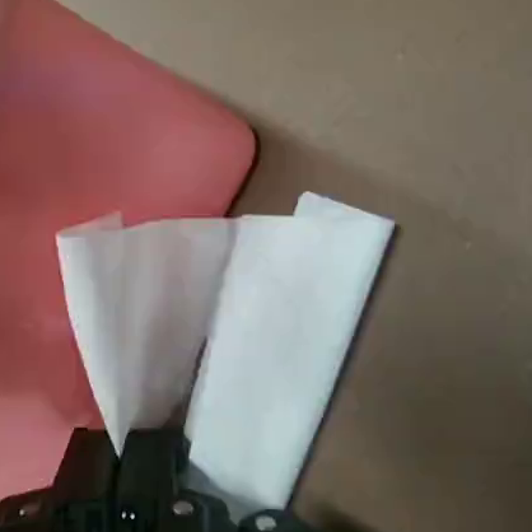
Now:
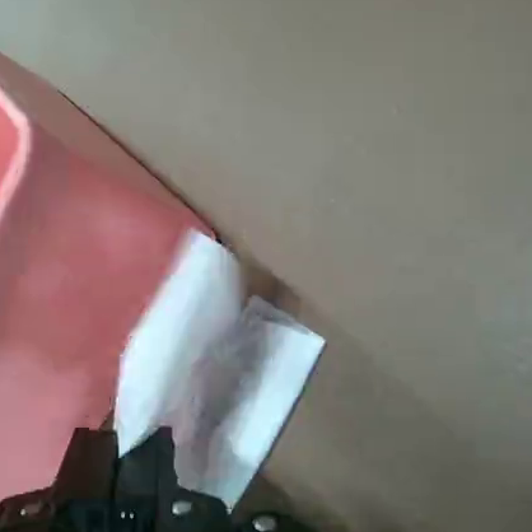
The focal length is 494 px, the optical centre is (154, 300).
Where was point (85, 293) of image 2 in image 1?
[73, 200]
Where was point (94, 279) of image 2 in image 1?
[83, 178]
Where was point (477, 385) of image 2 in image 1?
out of view
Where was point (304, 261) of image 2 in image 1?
[376, 130]
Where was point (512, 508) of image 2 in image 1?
out of view
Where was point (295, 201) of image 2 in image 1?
[357, 54]
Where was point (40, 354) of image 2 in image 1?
[23, 289]
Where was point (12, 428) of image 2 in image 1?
[5, 393]
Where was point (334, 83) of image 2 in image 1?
out of view
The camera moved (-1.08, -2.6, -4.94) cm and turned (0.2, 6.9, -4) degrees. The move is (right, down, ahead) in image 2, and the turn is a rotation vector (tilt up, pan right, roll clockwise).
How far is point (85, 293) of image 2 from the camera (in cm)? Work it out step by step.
In image 1: (73, 200)
Lens distortion: small
Without the rotation = (73, 200) rotated by (-0.2, -6.9, 4) degrees = (18, 191)
Shift in y = 191 - 293 = -102 px
Pixels from centre = 191 - 300 = -109 px
Depth = (focal length * move down - pixels from centre * move ahead) / shift = (494 * (-2.6) - (-109) * (-4.94)) / (-102) = (-1284.4 - 538.46) / (-102) = -1822.86 / (-102) = 17.9 cm
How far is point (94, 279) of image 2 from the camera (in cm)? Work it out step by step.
In image 1: (83, 178)
Lens distortion: small
Without the rotation = (83, 178) rotated by (-0.2, -6.9, 4) degrees = (30, 170)
Shift in y = 170 - 279 = -109 px
Pixels from centre = 170 - 300 = -130 px
Depth = (focal length * move down - pixels from centre * move ahead) / shift = (494 * (-2.6) - (-130) * (-4.94)) / (-109) = (-1284.4 - 642.2) / (-109) = -1926.6 / (-109) = 17.7 cm
